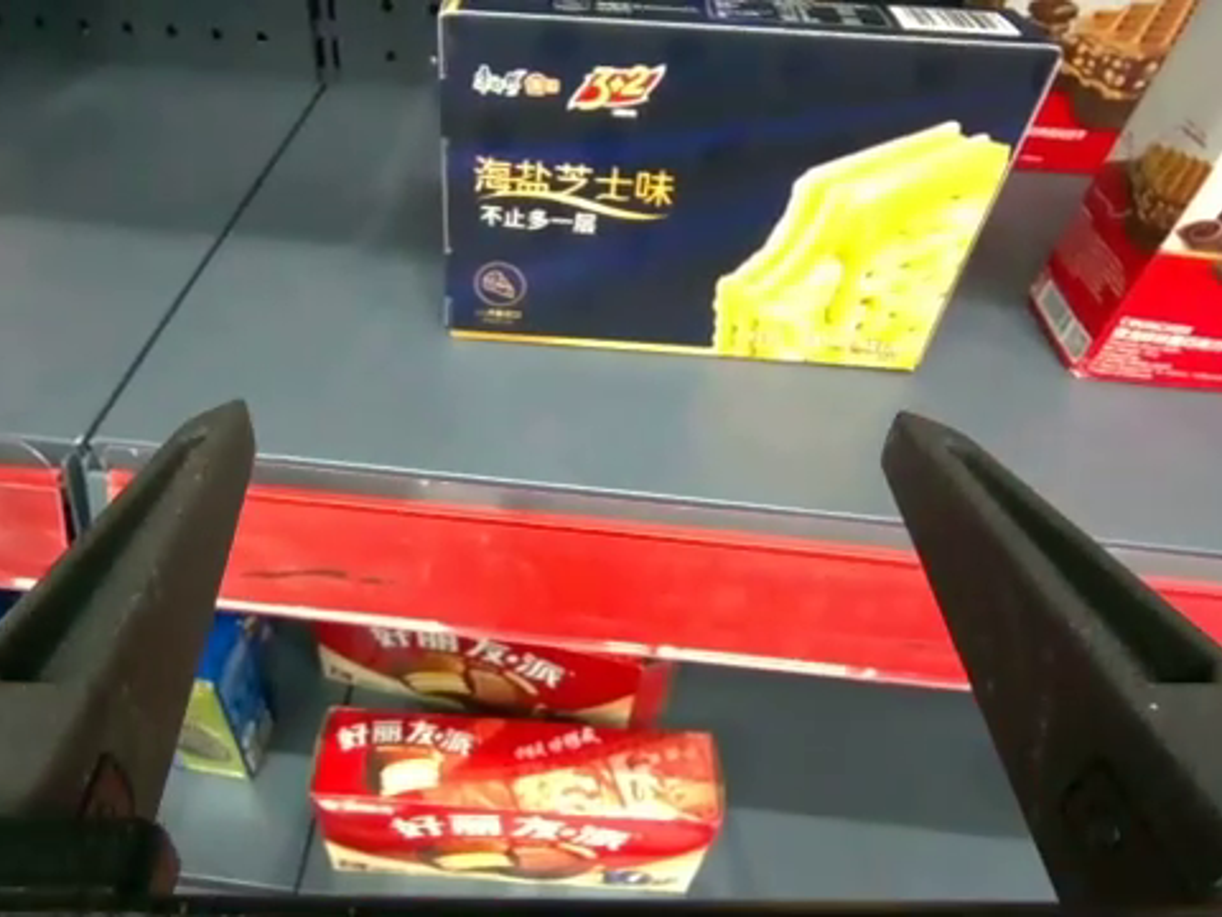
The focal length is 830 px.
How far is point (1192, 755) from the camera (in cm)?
6.9
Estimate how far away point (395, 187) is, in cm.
36.8
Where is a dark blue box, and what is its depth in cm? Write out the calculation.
Pixel: (739, 177)
Edge pixels: (440, 156), (999, 194)
Span in pixels = √((999 - 440)² + (194 - 156)²) = 560 px
Physical span ≈ 16.1 cm
Distance from the camera = focal length · physical span / span in pixels = 830 · 16.1 / 560 = 23.9 cm
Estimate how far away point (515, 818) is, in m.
0.488
